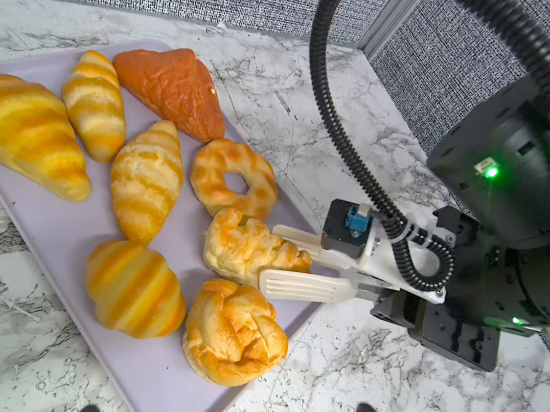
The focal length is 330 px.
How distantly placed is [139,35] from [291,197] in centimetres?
29.3

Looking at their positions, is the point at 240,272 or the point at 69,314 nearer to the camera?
the point at 69,314

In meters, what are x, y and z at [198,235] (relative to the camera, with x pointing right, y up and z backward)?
(-0.081, -0.030, -0.335)

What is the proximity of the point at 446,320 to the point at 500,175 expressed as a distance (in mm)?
119

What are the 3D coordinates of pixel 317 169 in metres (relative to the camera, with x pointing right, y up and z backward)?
(0.057, 0.046, -0.491)

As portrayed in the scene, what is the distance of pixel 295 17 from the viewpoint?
659 mm

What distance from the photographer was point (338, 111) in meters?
0.595

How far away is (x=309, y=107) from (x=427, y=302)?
0.380m

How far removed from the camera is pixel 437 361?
0.424 m

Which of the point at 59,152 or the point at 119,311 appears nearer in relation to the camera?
the point at 119,311

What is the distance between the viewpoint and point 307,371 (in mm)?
327

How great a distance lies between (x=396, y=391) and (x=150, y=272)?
0.976 feet

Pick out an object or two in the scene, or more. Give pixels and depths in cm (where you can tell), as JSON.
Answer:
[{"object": "lilac tray", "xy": [148, 392], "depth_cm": 24.2}, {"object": "ring", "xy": [232, 178]}, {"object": "knotted bun", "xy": [249, 249], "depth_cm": 30.8}]

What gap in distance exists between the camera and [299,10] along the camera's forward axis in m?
0.653

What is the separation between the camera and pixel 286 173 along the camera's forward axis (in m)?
0.456

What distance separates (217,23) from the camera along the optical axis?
0.560m

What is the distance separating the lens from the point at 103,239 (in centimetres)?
28.2
